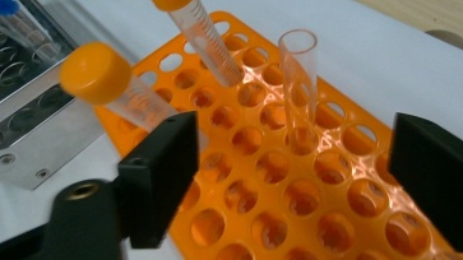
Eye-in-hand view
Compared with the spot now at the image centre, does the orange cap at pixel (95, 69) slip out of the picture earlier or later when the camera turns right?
Earlier.

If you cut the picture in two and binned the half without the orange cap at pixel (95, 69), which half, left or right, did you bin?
Right.

